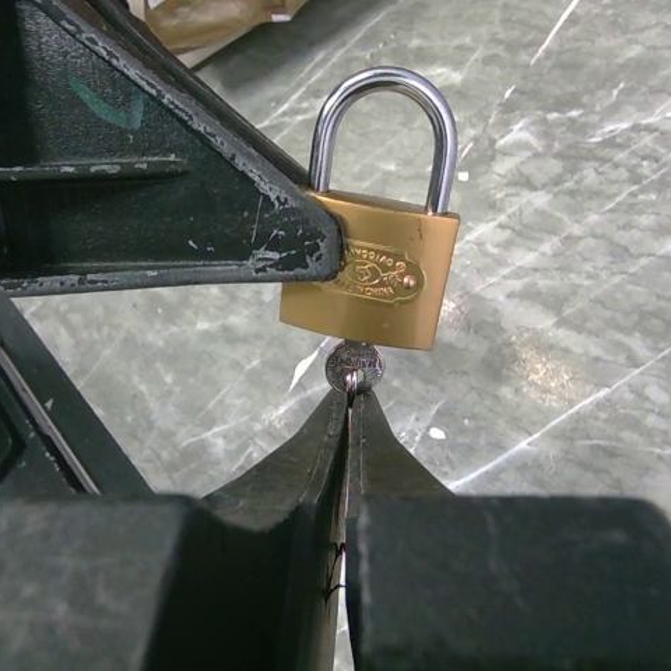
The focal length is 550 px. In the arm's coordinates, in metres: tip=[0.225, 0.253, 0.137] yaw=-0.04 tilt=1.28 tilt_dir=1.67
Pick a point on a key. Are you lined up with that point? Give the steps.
Key: at (354, 366)
Going straight down, the gripper lands at: (477, 462)
Offset right in the picture ≈ 0.007 m (measured in the arm's xy plane; from this camera angle, the point appears left of the landing spot)
Offset up in the picture ≈ 0.005 m
Picture right, in the arm's axes = (cos(yaw), sin(yaw)) = (cos(-0.04), sin(-0.04)) = (0.999, -0.040)
Picture up, in the arm's axes = (-sin(yaw), cos(yaw)) = (0.040, 0.999)
Move = offset right × picture right + offset up × picture up = 0.007 × (0.999, -0.040) + 0.005 × (0.040, 0.999) = (0.007, 0.005) m
New position = tip + move = (0.225, 0.253) + (0.007, 0.005) = (0.232, 0.258) m
Distance to move = √(0.007² + 0.005²) = 0.009 m
Lined up (within 0.02 m)? 0.009 < 0.02, so yes
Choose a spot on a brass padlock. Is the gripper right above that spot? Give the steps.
Brass padlock: at (368, 280)
Going straight down, the gripper lands at: (477, 462)
Offset right in the picture ≈ 0.020 m (measured in the arm's xy plane; from this camera angle, the point appears left of the landing spot)
Offset up in the picture ≈ 0.017 m
Picture right, in the arm's axes = (cos(yaw), sin(yaw)) = (cos(-0.04), sin(-0.04)) = (0.999, -0.040)
Picture up, in the arm's axes = (-sin(yaw), cos(yaw)) = (0.040, 0.999)
Move = offset right × picture right + offset up × picture up = 0.020 × (0.999, -0.040) + 0.017 × (0.040, 0.999) = (0.021, 0.016) m
New position = tip + move = (0.225, 0.253) + (0.021, 0.016) = (0.246, 0.269) m
Distance to move = √(0.021² + 0.016²) = 0.026 m
Lined up (within 0.02 m)? 0.026 ≥ 0.02, so no
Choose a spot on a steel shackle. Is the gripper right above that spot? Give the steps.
Steel shackle: at (378, 126)
Going straight down, the gripper lands at: (477, 462)
Offset right in the picture ≈ -0.046 m
Offset up in the picture ≈ 0.208 m
Picture right, in the arm's axes = (cos(yaw), sin(yaw)) = (cos(-0.04), sin(-0.04)) = (0.999, -0.040)
Picture up, in the arm's axes = (-sin(yaw), cos(yaw)) = (0.040, 0.999)
Move = offset right × picture right + offset up × picture up = -0.046 × (0.999, -0.040) + 0.208 × (0.040, 0.999) = (-0.038, 0.210) m
New position = tip + move = (0.225, 0.253) + (-0.038, 0.210) = (0.187, 0.463) m
Distance to move = √((-0.038)² + 0.210²) = 0.213 m
Lined up (within 0.02 m)? 0.213 ≥ 0.02, so no
